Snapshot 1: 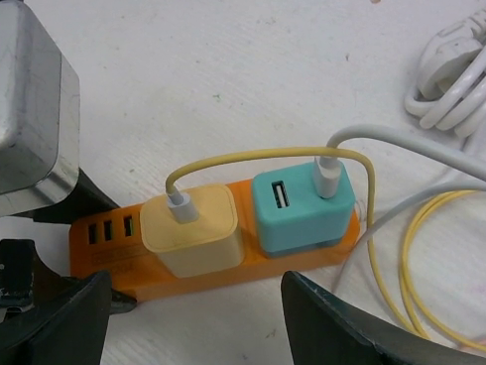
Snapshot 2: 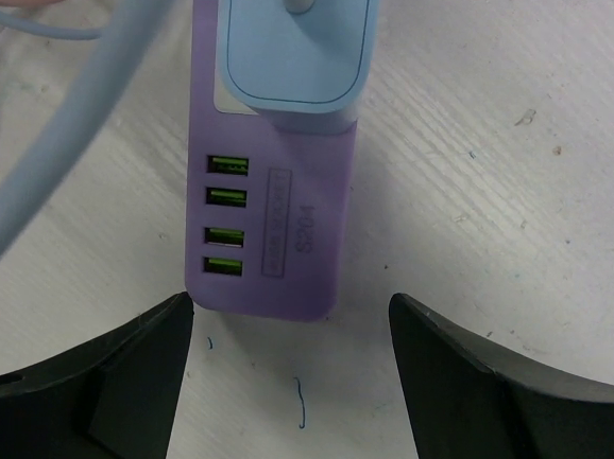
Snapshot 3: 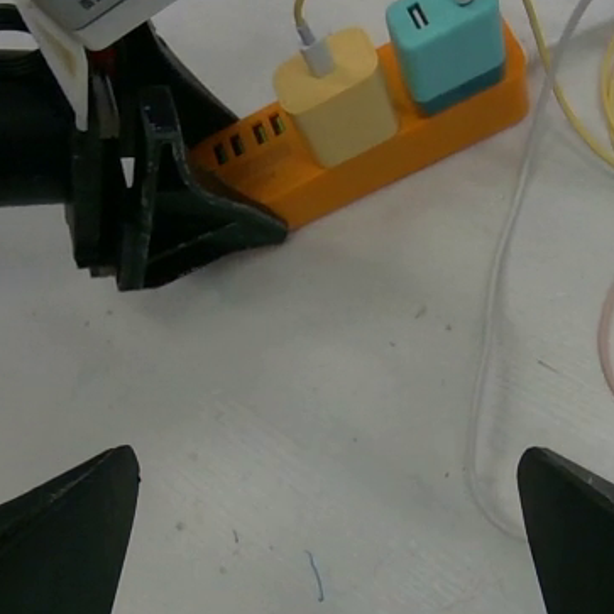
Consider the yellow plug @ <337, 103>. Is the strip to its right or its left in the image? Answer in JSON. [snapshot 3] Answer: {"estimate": "right"}
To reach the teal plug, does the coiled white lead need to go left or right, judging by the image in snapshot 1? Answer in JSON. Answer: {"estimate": "left"}
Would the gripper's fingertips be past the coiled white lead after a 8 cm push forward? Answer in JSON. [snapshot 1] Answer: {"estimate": false}
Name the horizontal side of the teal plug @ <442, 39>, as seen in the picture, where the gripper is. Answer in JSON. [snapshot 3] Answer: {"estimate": "left"}
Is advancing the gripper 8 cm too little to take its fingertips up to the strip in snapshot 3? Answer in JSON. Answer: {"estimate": true}
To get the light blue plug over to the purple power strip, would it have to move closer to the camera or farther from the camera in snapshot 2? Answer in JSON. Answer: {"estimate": "farther"}
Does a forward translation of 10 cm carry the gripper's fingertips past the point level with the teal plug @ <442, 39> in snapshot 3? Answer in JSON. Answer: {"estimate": false}
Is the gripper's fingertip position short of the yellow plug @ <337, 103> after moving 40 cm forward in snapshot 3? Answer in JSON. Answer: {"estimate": false}
